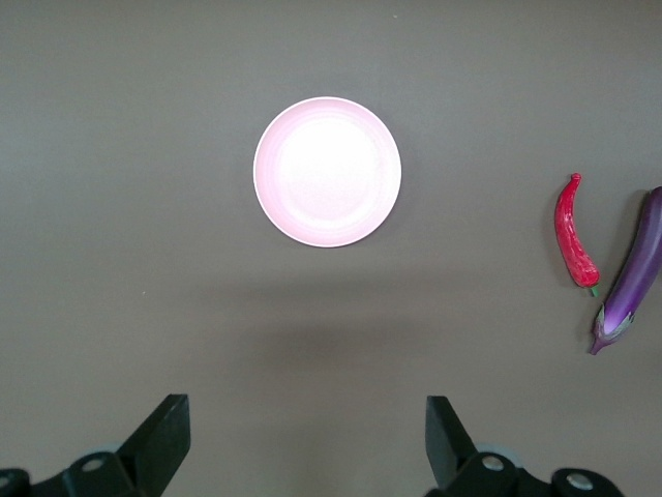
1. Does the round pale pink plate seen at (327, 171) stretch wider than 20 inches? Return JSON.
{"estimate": false}
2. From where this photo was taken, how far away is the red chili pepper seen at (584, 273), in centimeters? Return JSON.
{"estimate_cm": 56.1}
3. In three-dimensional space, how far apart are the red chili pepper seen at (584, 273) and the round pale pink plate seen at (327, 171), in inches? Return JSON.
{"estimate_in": 15.3}
